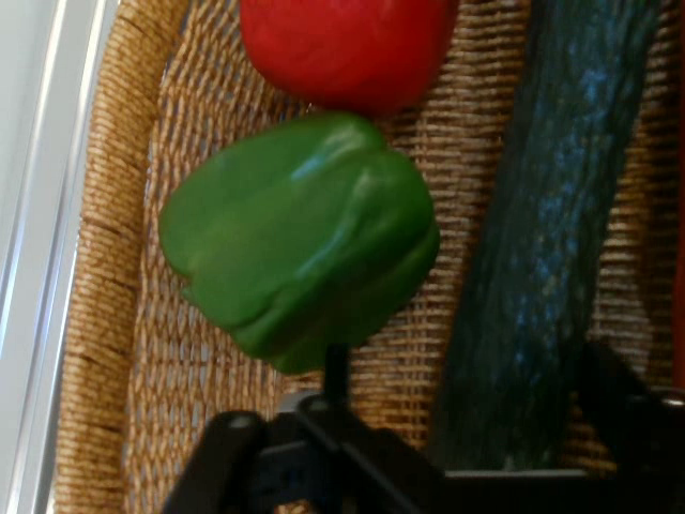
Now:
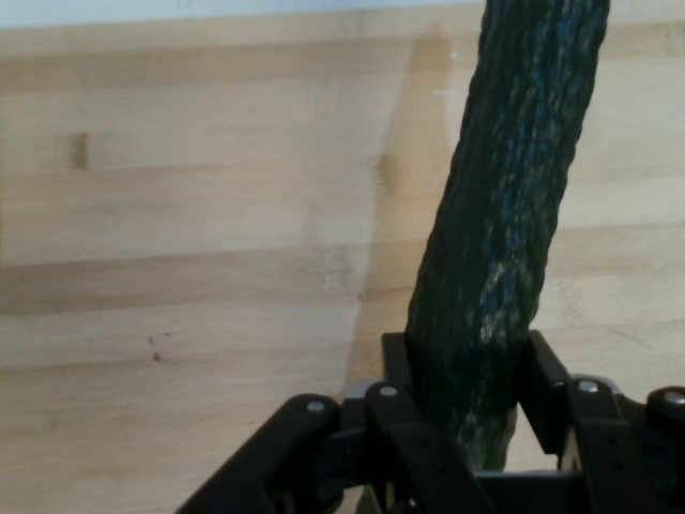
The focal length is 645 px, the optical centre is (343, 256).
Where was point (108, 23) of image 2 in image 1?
out of view
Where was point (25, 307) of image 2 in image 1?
out of view
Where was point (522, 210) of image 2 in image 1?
moved
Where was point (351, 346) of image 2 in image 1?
out of view
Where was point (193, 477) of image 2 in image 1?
out of view
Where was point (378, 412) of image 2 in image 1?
on the gripper
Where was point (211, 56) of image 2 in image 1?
out of view
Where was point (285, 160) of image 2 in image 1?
out of view
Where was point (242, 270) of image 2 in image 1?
out of view
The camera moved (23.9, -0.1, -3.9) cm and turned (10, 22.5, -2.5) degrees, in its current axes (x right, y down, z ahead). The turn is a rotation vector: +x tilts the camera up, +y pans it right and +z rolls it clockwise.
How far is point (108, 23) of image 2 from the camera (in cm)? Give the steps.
In image 1: out of view, so can't triangulate
Depth by eye ≈ 36.9 cm
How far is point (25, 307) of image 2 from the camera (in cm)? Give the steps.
In image 1: out of view, so can't triangulate
Depth by eye ≈ 30.4 cm
